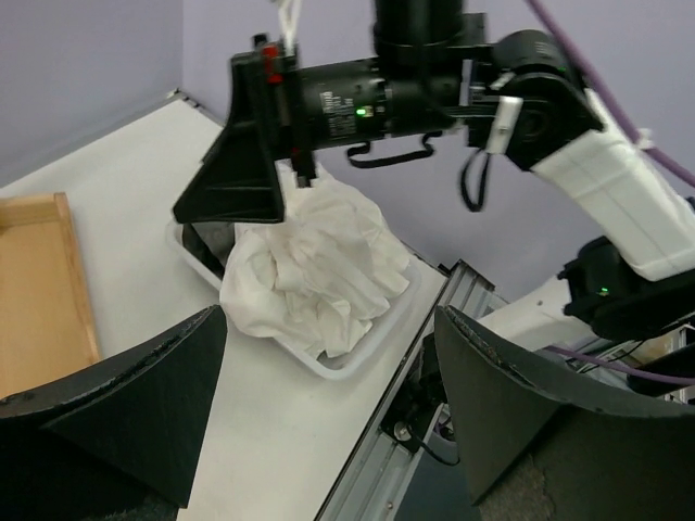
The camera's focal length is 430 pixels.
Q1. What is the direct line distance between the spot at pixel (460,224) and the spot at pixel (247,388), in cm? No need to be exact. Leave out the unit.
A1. 50

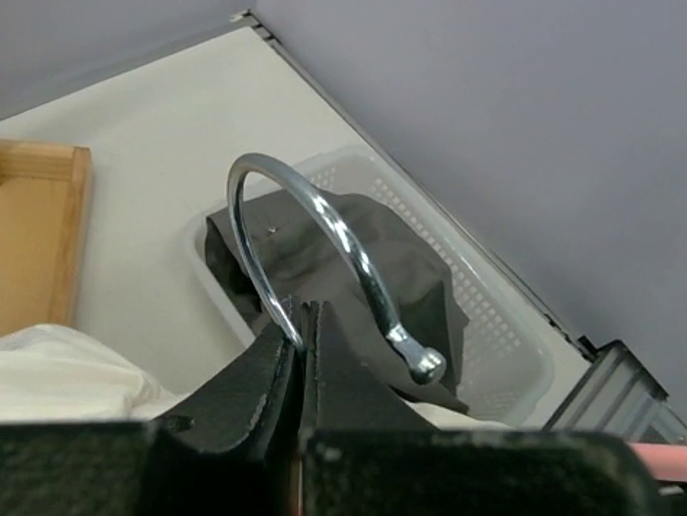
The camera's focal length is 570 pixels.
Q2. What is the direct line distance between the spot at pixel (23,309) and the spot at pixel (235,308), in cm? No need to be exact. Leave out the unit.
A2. 23

